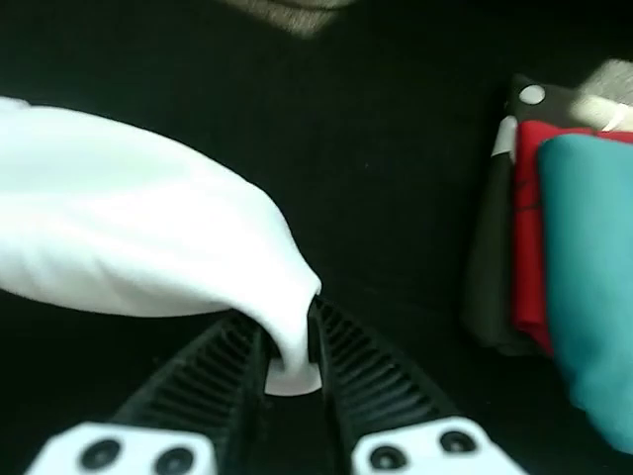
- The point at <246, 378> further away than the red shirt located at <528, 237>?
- Nope
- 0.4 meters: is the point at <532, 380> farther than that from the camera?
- Nope
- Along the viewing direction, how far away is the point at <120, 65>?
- It's 23.3 centimeters away.
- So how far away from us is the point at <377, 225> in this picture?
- 24.5 centimeters.
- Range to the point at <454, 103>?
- 25.6 centimeters or so.
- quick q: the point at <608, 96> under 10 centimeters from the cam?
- Nope
